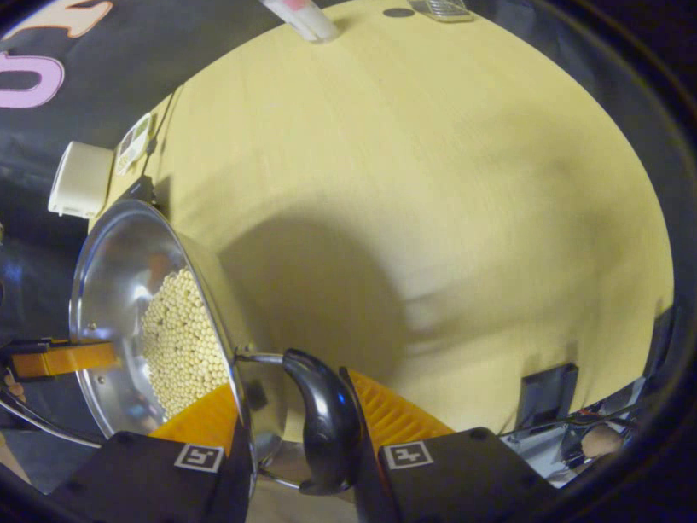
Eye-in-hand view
Give me the range from the camera to the point at (364,164).
Roughly 26.4 centimeters.
Along the viewing direction, how far away is the point at (276,255)?
29.2 centimeters.
Tell me if the point at (239,409) is beyond 20 centimeters from the camera. (yes/no)
no
